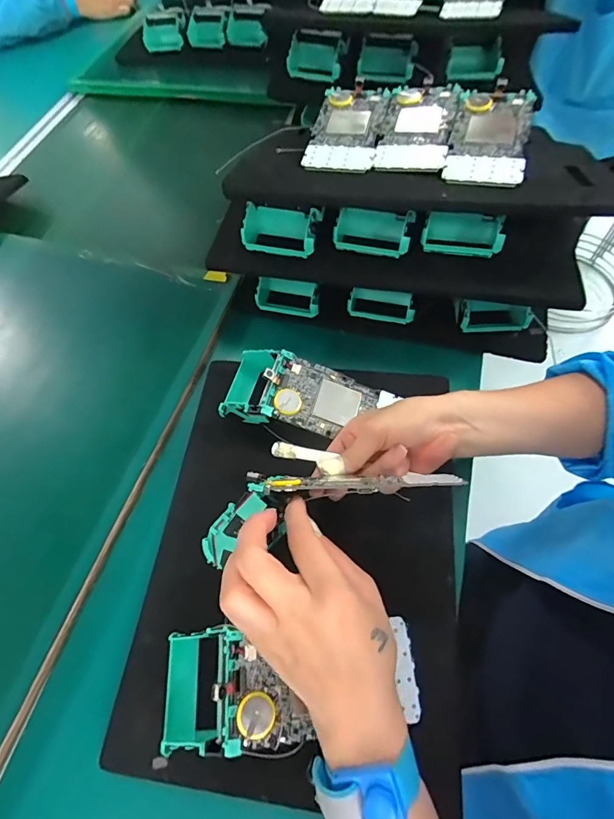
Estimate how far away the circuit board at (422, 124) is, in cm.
39.7
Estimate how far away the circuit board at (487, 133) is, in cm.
37.8
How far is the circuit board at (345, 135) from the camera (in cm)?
40.7
